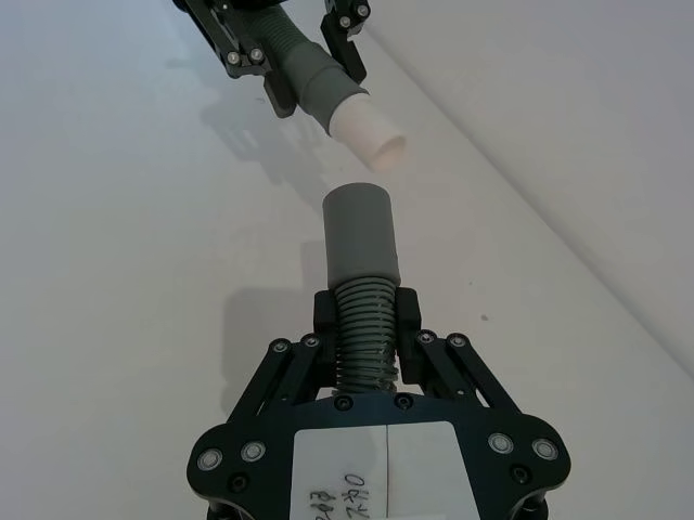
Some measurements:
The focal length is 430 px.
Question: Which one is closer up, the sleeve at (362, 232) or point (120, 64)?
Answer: Pretty sure it's the sleeve at (362, 232).

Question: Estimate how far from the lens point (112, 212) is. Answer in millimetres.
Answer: Close to 286 mm.

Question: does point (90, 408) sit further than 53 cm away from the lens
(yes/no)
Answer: no

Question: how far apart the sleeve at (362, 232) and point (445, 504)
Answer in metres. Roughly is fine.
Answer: Approximately 0.10 m.

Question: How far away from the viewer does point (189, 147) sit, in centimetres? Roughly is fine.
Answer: Depth: 34 cm.

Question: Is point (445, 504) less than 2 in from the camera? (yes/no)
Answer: no

